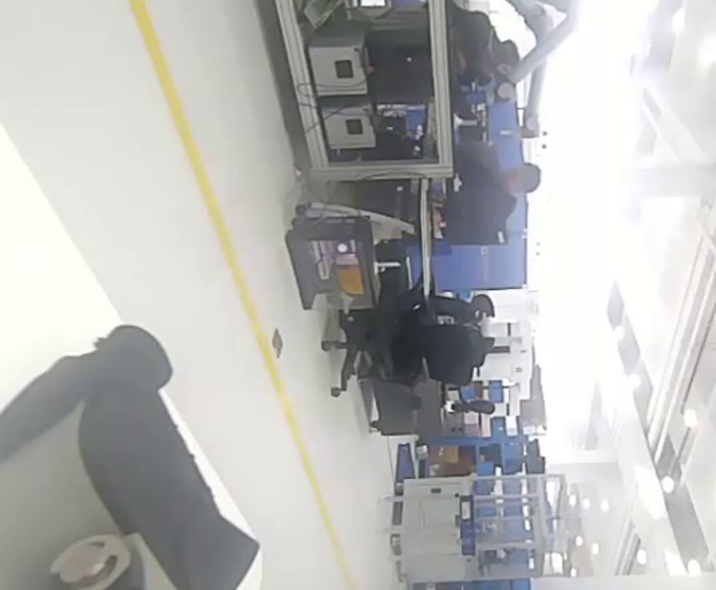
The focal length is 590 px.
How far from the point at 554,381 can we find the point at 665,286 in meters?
1.651

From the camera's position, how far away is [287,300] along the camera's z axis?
10.361 feet

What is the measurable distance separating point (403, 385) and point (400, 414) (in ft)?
1.070

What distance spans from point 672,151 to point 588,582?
4.583m

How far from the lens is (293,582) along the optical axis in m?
2.865

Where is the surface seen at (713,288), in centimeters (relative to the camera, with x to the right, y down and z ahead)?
(374.6, -7.8, 566.3)

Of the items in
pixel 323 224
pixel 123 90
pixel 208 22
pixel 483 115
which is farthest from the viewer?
pixel 483 115

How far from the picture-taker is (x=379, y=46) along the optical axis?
10.597 ft

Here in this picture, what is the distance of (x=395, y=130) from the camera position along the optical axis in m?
3.377

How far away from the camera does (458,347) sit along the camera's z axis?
4.142 metres

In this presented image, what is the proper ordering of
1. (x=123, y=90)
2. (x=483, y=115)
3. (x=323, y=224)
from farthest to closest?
(x=483, y=115), (x=323, y=224), (x=123, y=90)

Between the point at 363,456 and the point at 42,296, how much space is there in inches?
162.06

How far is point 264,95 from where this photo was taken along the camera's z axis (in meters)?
3.153

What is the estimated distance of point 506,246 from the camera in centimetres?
443.6

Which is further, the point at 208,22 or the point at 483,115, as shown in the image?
the point at 483,115

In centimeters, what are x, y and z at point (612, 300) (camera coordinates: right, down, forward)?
(292.7, 6.7, 636.4)

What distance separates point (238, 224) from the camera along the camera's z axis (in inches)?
105.90

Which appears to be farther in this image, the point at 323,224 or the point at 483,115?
the point at 483,115

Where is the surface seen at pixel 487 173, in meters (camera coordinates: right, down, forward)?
(0.899, -0.778, 3.957)

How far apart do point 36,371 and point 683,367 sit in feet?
22.155

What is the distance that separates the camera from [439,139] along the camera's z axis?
3.300 m

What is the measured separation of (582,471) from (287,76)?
5.019 m
